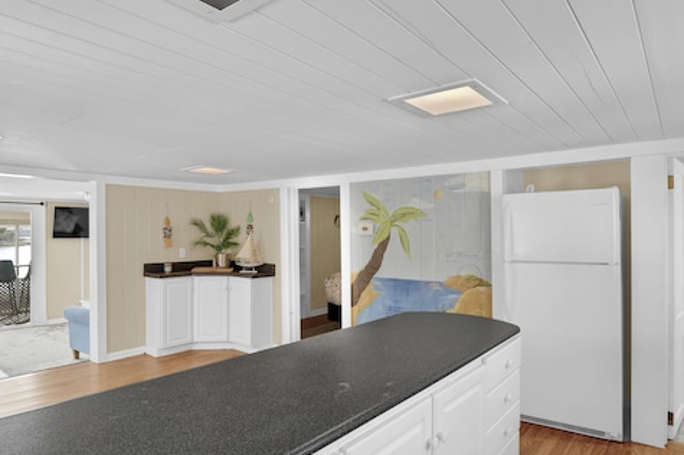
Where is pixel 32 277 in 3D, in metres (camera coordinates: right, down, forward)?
(-4.90, 0.79, 7.50)

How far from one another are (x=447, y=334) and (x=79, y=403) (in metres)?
1.58

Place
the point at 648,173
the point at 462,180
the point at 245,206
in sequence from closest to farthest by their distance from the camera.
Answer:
1. the point at 648,173
2. the point at 462,180
3. the point at 245,206

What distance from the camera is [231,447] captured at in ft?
3.57

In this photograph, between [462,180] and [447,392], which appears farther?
[462,180]

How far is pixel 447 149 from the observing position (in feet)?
11.6

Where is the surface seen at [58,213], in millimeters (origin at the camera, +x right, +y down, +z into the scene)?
(-4583, -220, 7654)

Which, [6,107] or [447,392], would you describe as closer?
[447,392]

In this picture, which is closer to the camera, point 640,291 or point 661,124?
point 661,124

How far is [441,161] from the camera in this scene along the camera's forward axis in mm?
4192

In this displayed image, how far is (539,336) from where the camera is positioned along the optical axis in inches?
138

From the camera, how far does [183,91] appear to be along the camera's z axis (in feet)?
6.90

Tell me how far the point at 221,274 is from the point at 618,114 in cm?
446

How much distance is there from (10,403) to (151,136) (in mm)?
2761

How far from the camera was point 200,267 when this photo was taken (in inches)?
239

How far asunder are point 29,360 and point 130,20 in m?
5.46

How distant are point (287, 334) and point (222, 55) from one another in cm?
433

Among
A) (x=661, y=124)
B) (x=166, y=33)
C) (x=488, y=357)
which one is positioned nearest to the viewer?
(x=166, y=33)

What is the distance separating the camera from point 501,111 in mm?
2445

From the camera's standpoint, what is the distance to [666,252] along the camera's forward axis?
3.19m

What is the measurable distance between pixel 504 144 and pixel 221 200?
4025 millimetres

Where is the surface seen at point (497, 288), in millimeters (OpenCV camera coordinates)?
(1278, 503, 3912)

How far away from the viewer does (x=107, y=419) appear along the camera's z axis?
1268 mm
